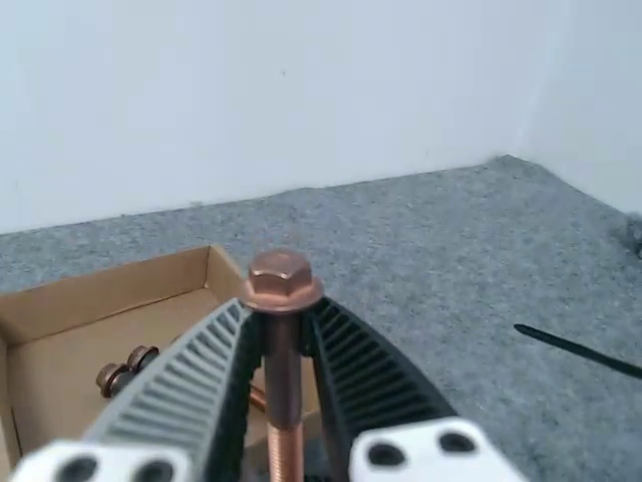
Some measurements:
(1) How far is the copper bolt at (283, 363) from where the picture was taken? (in cm) No need to be exact. Answer in JSON.
Solution: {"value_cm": 12}
(2) I'd like the distance from the camera to point (459, 196). (in cm) No need to be exact. Answer in JSON.
Solution: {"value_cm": 59}
(3) Which has more distance from the camera: point (389, 201) or point (46, 142)? Answer in JSON.
Solution: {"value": "point (389, 201)"}
(4) What distance is point (245, 217) from the camera at? (in cm) No need to be exact. Answer in JSON.
Solution: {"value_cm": 47}
(5) Along the viewing direction, how far away is point (51, 200)? (in cm) No need to be exact. Answer in JSON.
Solution: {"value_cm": 40}
(6) How far from the camera would you say point (384, 179) is? (in cm) No need to be exact. Answer in JSON.
Solution: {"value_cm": 60}
(7) Give the depth of point (59, 121) relative to the camera. (in cm) No need to be exact. Answer in JSON.
Solution: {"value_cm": 37}
(8) Estimate the real-world distance between the copper bolt at (283, 363) and point (51, 200). (in cm) No need to be exact. Answer in JSON.
Solution: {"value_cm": 37}
